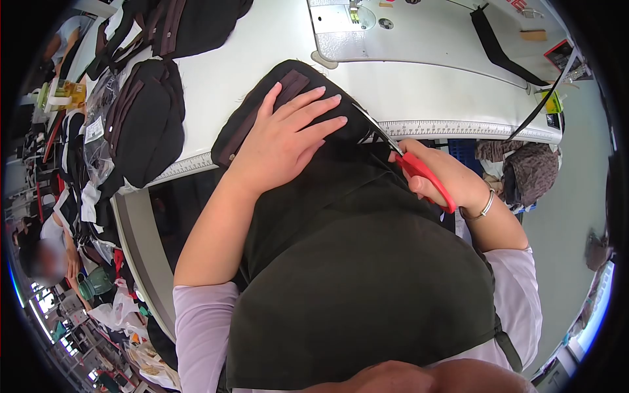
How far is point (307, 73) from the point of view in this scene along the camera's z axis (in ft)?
0.767

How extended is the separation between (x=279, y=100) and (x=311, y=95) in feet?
0.145

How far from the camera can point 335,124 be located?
0.237 meters

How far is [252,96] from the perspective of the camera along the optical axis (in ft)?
0.802

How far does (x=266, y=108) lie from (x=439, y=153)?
0.228 metres

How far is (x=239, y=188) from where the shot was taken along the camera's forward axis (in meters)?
0.233

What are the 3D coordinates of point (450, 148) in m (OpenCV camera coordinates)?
(0.698, -0.269, 0.824)

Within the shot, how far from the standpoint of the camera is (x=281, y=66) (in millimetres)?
232

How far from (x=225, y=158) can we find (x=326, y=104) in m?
0.161

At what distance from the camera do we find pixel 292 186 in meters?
0.396

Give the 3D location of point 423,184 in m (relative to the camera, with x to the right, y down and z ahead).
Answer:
(0.120, -0.019, 0.196)

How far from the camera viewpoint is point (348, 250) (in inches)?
8.48

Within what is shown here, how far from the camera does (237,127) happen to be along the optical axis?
0.834 feet

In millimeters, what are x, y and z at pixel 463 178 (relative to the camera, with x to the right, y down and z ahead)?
(183, -28, 196)

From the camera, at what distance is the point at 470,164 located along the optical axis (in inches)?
26.70
